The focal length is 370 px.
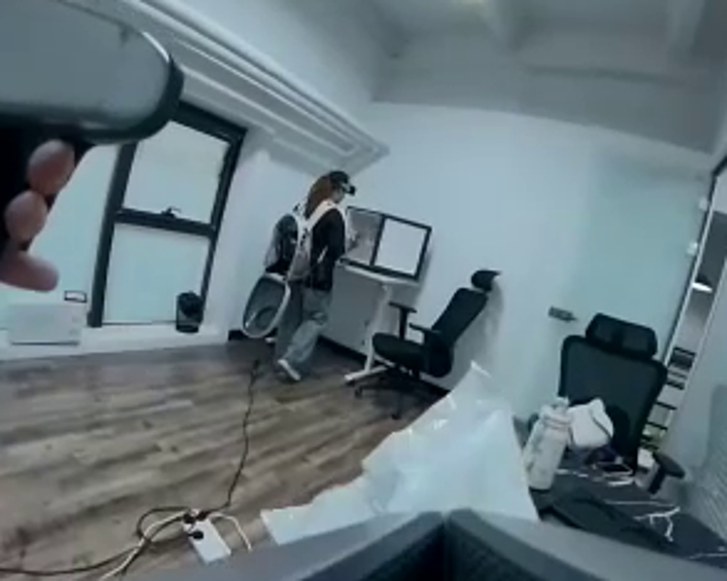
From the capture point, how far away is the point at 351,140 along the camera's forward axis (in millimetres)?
3424

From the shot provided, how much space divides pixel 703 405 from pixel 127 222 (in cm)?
353.4

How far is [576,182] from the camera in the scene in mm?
2482

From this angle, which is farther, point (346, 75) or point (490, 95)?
point (346, 75)

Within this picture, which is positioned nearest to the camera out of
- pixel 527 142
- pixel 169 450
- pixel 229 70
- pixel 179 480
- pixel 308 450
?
pixel 179 480

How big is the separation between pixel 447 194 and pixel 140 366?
2656 millimetres

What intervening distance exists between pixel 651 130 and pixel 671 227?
2.553 feet

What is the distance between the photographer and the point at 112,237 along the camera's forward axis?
2545mm

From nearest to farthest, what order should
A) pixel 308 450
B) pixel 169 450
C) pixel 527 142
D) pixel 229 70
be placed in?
pixel 169 450
pixel 308 450
pixel 229 70
pixel 527 142

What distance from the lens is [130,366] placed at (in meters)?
2.32

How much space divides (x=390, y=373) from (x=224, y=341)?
1486 millimetres

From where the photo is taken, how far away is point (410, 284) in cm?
304.3

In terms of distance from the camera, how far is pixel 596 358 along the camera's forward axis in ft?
4.96

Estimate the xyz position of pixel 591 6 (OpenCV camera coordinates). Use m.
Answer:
(1.678, -2.339, 2.257)

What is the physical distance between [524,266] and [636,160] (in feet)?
3.88

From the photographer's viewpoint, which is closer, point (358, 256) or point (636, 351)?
point (636, 351)

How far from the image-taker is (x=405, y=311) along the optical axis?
2.93 m

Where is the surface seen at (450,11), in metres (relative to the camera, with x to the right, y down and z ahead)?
(0.668, -2.531, 2.919)

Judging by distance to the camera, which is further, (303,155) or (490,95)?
(303,155)

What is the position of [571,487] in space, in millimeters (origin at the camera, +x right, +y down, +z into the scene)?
(436, 426, 653)

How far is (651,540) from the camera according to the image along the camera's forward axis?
381mm

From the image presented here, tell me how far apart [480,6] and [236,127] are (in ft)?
7.52

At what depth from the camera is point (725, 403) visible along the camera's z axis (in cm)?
86.3
